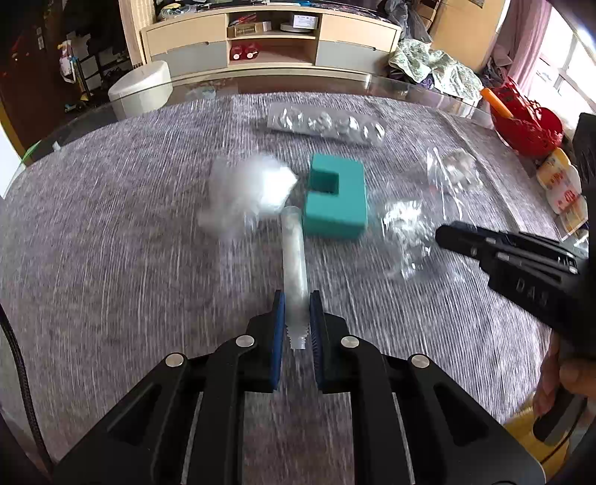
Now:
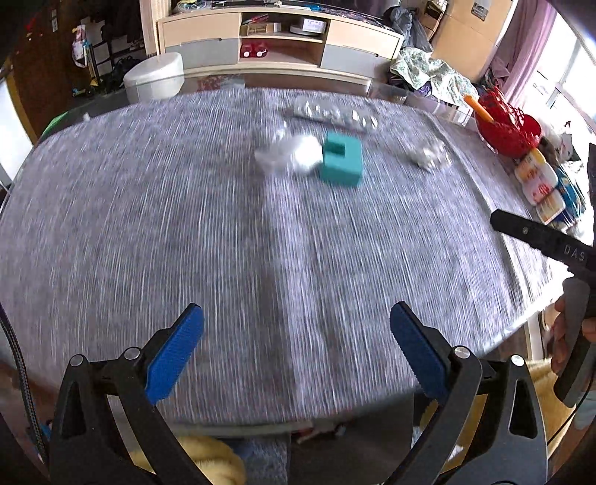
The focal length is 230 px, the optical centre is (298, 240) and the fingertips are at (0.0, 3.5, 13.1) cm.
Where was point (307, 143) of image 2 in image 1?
[273, 178]
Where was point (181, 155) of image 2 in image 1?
[123, 204]
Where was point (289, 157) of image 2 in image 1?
[246, 205]
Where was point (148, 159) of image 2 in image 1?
[91, 211]
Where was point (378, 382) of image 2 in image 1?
out of view
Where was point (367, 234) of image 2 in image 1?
[372, 319]
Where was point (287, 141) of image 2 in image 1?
[239, 182]
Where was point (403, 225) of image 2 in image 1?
[423, 293]
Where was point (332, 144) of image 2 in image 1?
[320, 173]
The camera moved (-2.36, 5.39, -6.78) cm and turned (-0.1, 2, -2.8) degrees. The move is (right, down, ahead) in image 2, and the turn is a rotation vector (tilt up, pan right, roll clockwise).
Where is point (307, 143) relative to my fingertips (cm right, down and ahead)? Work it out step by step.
Match in image 1: (273, 178)
Lens distortion: too large to triangulate
Estimated depth ≈ 19.1 cm
Right of the camera ≈ 0.8 cm
Down from the camera ≈ -8.6 cm
From the fingertips = (right, down, depth) − fingertips = (0.8, -8.6, 19.1) − (0.0, 3.5, 13.1) = (0.8, -12.1, 6.0) cm
Between the fingers? no
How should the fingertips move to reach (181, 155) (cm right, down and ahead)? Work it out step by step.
Match in image 1: (123, 204)
Lens distortion: too large to triangulate
Estimated depth ≈ 21.0 cm
Right of the camera ≈ -12.5 cm
Down from the camera ≈ -9.0 cm
From the fingertips = (right, down, depth) − fingertips = (-12.5, -9.0, 21.0) − (0.0, 3.5, 13.1) = (-12.5, -12.5, 7.9) cm
Between the fingers? no
